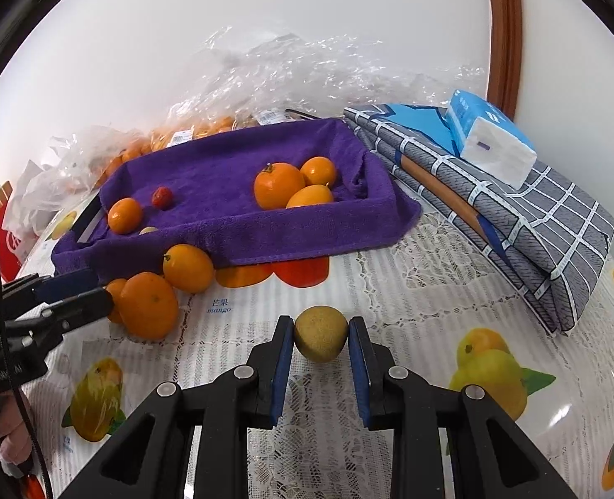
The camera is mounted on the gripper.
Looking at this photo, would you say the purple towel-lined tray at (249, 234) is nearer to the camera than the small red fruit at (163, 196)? yes
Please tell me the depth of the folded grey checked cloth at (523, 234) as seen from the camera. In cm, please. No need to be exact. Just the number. 12
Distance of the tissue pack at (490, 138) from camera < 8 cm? no
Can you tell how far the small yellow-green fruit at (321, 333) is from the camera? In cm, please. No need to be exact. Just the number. 11
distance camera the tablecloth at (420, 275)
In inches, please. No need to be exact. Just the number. 6
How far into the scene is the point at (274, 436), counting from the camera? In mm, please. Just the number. 97
